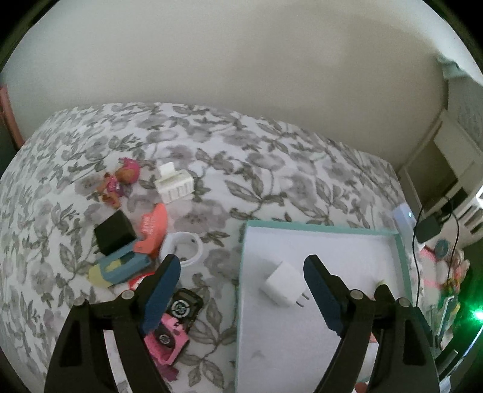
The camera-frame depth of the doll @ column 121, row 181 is 236 millimetres.
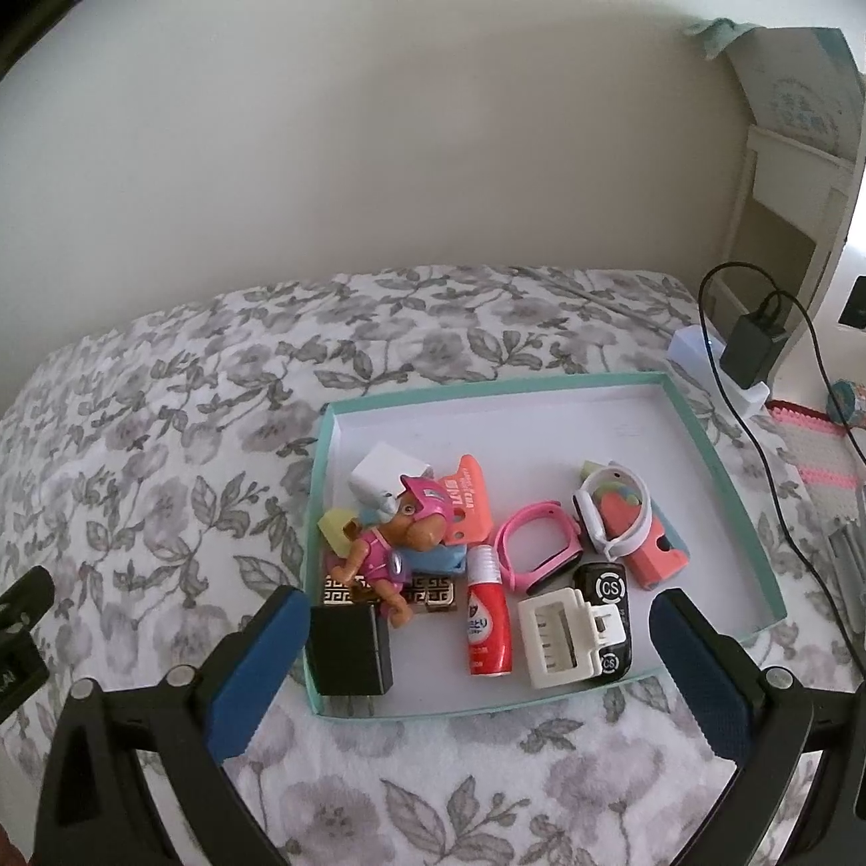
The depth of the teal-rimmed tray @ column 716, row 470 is 276 millimetres.
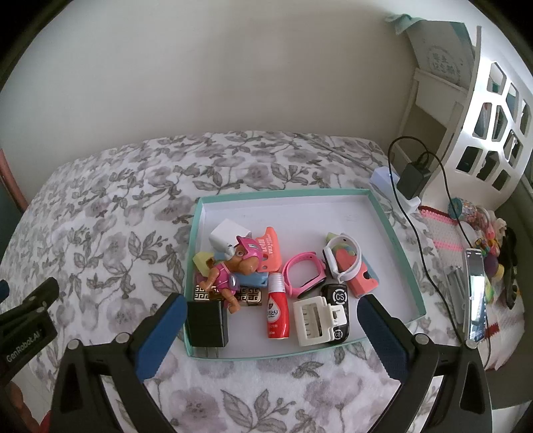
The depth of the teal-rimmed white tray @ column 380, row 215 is 305 millimetres.
